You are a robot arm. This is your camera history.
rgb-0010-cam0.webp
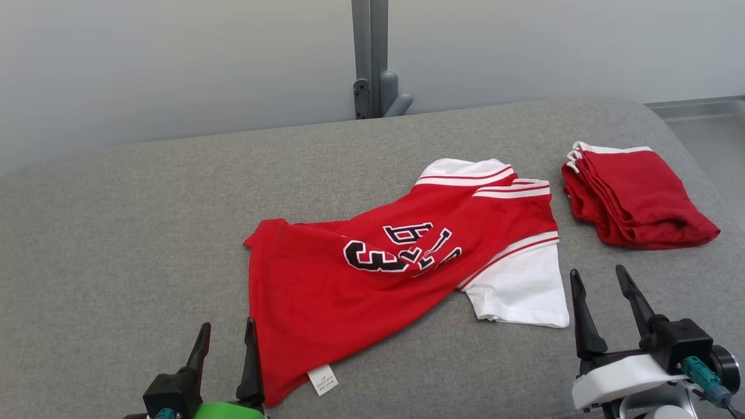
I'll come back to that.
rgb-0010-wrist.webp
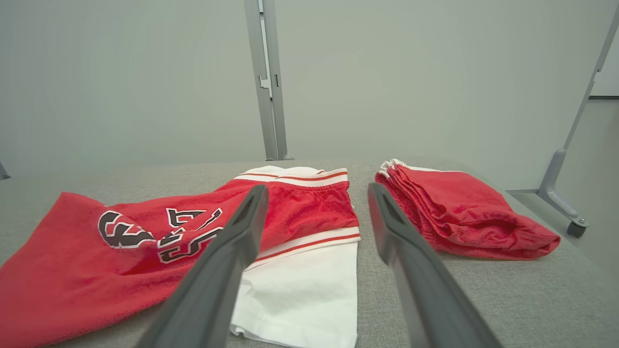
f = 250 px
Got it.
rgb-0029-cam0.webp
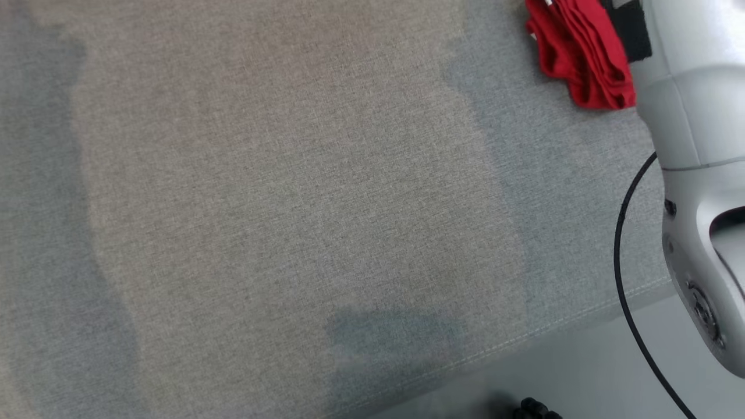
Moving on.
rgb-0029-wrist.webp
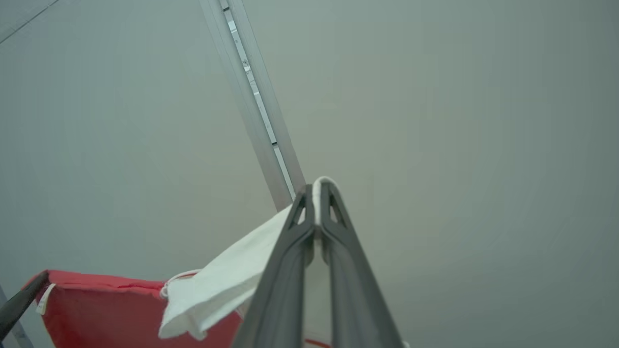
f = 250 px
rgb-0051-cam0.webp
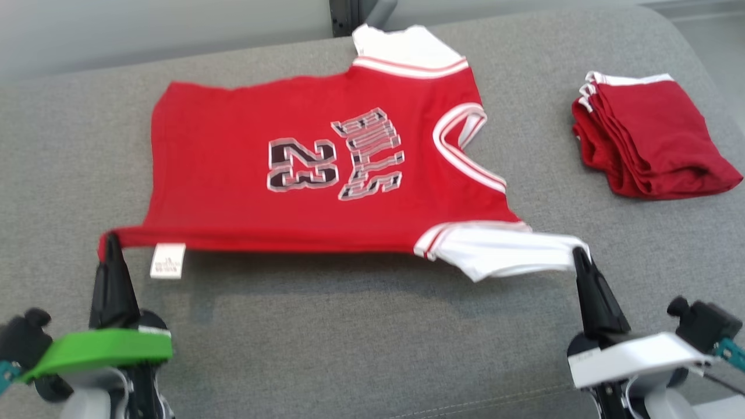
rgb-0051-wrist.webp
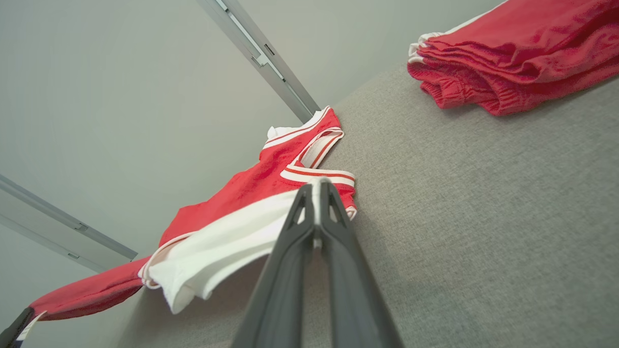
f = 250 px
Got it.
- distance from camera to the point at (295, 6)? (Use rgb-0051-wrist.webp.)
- 630 mm.
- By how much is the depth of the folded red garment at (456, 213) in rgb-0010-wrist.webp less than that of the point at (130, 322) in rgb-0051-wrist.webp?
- 94 mm.
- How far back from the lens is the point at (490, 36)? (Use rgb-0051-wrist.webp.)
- 200 mm.
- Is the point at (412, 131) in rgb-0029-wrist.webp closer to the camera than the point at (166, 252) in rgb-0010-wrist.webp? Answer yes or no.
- No.
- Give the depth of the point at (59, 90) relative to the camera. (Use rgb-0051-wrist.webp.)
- 697 mm.
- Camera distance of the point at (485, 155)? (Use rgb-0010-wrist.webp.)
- 865 mm.
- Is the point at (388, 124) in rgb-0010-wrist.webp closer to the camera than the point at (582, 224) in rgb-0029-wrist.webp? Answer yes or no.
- No.
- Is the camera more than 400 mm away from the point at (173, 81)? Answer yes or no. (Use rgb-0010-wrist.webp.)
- Yes.
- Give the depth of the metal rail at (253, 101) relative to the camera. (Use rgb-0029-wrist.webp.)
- 523 mm.
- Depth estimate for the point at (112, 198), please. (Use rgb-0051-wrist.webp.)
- 928 mm.
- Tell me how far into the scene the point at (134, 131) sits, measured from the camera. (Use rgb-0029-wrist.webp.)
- 560 mm.
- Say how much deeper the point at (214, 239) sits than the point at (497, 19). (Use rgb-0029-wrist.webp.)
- 148 mm.
